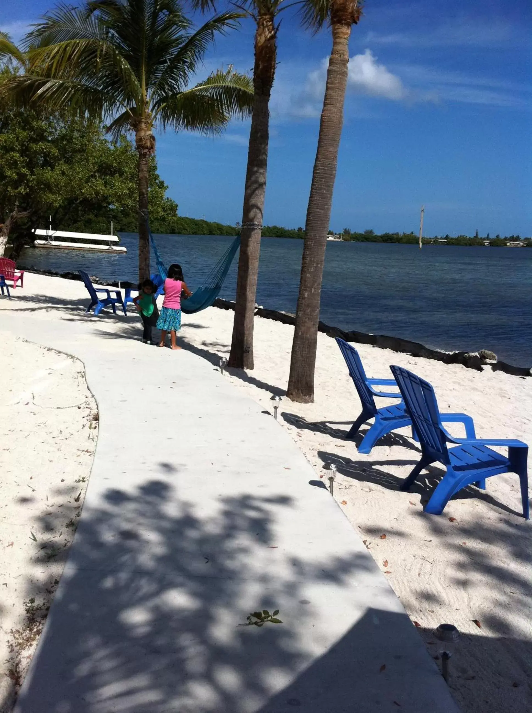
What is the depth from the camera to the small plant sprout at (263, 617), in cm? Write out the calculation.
Edge pixels: (239, 625), (281, 619)
Physical span across the view: about 16.9 cm
Apparent span = sqrt((281 - 239)^2 + (625 - 619)^2) = 42 px
Focal length: about 650 px
Distance from the camera = focal length * physical span / apparent span = 650 * 16.9 / 42 = 261.5 cm
